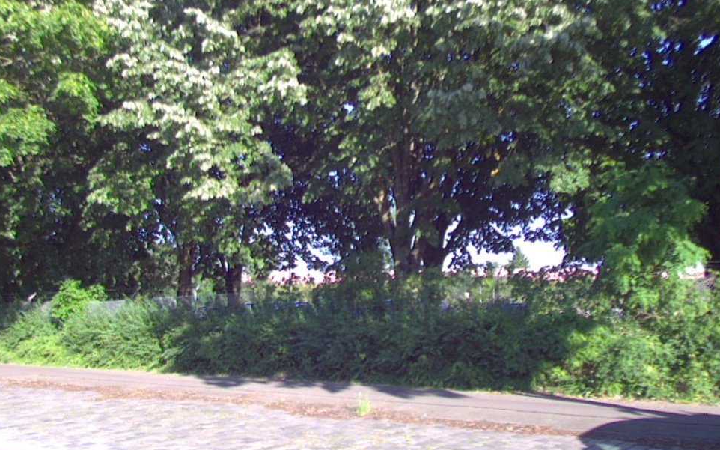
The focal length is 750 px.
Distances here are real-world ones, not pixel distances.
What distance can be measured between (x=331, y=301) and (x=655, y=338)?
6865mm

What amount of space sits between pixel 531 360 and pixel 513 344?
1.35 ft

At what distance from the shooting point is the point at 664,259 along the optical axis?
12.6m

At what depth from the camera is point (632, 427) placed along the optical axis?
31.1ft

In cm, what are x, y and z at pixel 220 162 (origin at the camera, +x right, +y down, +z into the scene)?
(-293, -125, 1558)

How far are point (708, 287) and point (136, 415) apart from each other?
9601mm

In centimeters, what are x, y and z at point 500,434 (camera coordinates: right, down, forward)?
(177, 258, 943)

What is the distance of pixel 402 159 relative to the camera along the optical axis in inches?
759

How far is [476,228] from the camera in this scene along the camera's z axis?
2510 cm

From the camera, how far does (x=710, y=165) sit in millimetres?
17456

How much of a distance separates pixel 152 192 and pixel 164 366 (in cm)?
514

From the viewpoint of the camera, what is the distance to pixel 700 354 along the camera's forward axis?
465 inches

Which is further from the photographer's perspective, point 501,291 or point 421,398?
point 501,291

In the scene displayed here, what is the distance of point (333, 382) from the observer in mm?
14869

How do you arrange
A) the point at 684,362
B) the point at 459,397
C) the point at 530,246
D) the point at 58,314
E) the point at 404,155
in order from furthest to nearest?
the point at 530,246, the point at 58,314, the point at 404,155, the point at 459,397, the point at 684,362

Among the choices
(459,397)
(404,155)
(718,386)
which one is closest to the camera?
(718,386)

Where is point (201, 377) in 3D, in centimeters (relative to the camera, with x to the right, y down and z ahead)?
(-375, 349, 1713)

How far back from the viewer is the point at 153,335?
18.5m

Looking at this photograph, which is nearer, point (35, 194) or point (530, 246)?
point (35, 194)

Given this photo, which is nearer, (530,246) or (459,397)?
(459,397)

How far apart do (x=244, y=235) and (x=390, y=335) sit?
25.1 feet

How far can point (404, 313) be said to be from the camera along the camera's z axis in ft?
49.2

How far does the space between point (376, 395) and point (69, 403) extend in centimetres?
593
